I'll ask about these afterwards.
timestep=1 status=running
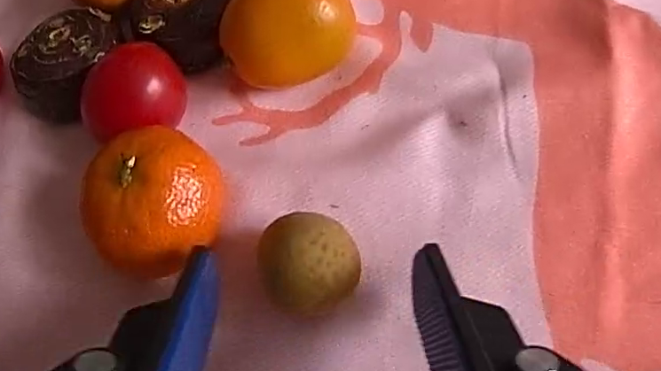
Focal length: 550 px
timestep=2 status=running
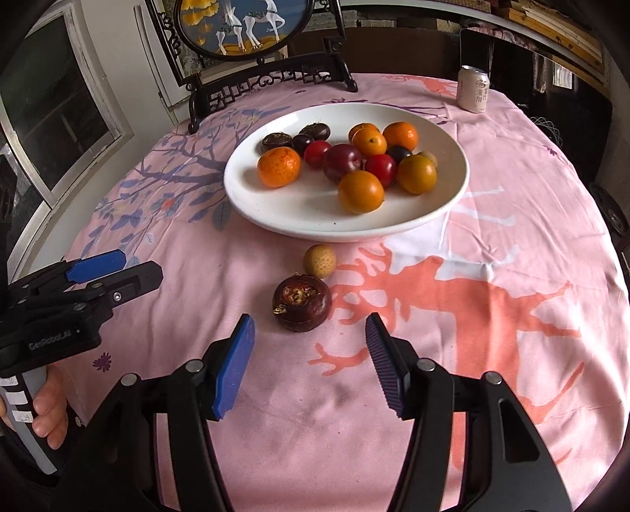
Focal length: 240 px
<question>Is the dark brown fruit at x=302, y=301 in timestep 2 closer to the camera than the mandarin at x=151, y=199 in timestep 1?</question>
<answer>Nope</answer>
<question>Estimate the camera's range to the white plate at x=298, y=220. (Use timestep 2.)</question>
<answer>0.212 m</answer>
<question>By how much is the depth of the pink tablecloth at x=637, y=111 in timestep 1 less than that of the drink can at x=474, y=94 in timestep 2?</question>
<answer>0.142 m</answer>
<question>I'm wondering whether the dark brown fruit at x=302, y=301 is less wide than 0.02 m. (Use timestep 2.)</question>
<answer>Nope</answer>
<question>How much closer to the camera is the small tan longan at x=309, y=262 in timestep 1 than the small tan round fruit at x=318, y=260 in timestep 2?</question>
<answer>0.053 m</answer>
